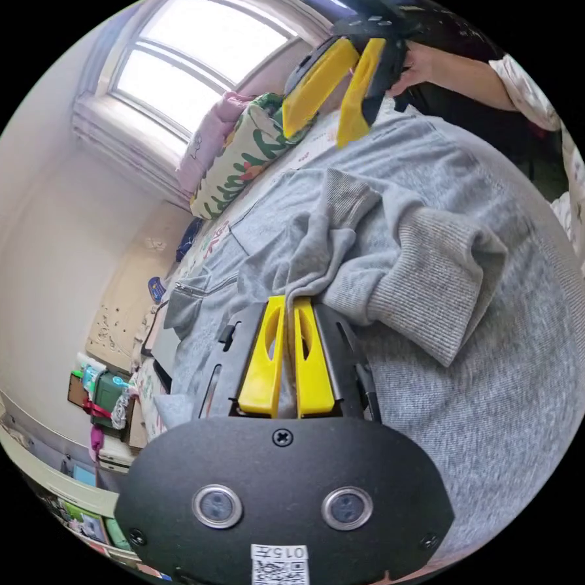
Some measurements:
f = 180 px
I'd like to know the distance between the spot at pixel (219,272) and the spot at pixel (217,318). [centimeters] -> 18.2 centimeters
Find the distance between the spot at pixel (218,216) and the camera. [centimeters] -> 135.9 centimeters
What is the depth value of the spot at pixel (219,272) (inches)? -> 20.6 inches
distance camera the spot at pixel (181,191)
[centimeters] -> 181.1 centimeters
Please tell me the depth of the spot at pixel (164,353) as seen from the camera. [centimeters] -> 68.9 centimeters
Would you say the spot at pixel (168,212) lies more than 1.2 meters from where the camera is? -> Yes
